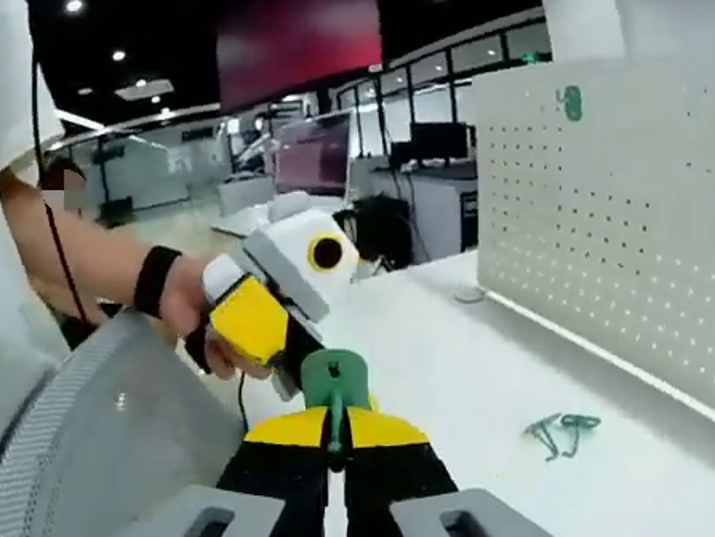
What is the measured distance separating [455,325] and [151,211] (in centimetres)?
518.6

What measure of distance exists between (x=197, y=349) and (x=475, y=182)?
7.369ft

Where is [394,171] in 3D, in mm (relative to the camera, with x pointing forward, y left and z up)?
(2836, -324, 833)

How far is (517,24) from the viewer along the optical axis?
9.106 feet

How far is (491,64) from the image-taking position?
3.379 meters

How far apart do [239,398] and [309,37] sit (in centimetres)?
74.5

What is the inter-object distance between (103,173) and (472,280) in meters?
5.825

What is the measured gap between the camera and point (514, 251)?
487mm

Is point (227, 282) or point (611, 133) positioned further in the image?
point (611, 133)

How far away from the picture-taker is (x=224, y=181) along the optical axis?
423.7 cm

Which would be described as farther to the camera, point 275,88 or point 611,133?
point 275,88

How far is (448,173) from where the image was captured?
2.501m

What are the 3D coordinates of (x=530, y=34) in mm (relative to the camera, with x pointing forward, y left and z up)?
(2706, -1967, 2533)

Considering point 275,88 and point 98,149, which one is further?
point 98,149

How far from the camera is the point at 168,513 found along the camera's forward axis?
4.6 centimetres

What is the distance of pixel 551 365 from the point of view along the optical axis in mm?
368

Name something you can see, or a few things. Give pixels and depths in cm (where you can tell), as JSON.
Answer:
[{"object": "green wire hook", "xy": [557, 427]}, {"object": "white pegboard", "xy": [651, 256]}, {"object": "white table", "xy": [459, 368], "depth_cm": 39.7}, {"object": "small green tag", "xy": [568, 101], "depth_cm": 32.2}]

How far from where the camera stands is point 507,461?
0.253 m
